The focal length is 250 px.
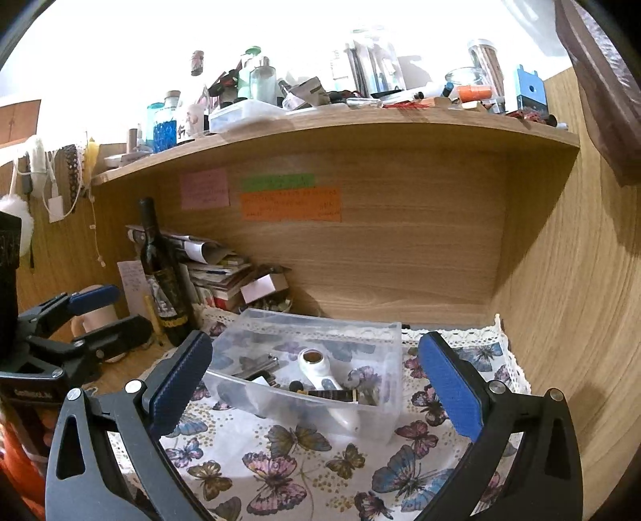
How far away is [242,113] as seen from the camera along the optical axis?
192 mm

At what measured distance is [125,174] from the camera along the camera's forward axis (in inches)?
11.38

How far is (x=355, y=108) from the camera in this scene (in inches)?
7.51

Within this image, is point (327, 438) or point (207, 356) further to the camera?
point (327, 438)

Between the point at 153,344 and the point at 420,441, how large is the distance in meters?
0.519

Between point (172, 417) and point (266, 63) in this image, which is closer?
point (172, 417)

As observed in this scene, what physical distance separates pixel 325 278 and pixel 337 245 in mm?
75

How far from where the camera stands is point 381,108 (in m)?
0.181

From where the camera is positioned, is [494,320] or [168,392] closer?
[168,392]

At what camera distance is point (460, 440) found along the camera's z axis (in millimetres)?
204

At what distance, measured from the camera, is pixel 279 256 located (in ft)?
1.676

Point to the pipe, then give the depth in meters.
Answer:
(321, 369), 0.322 meters

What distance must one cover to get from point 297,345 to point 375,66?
0.500 metres

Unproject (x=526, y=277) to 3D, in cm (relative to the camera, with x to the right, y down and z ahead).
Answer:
(32.1, 1.8, 27.1)

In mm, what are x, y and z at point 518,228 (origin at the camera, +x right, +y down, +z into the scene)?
(333, -61, 298)

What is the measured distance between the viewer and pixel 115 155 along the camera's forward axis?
0.342 metres

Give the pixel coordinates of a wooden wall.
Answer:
(561, 301)

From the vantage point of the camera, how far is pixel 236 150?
0.968ft

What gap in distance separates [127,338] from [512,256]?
0.497m
